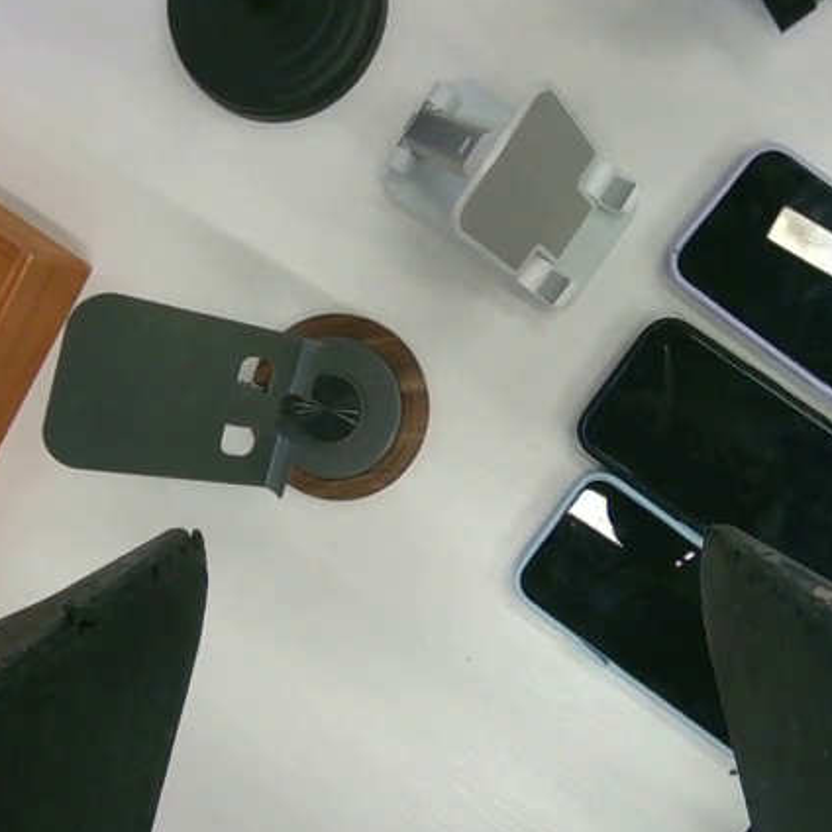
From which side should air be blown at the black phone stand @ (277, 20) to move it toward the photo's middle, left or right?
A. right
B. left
B
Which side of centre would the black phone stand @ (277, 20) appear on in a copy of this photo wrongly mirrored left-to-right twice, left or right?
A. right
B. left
B
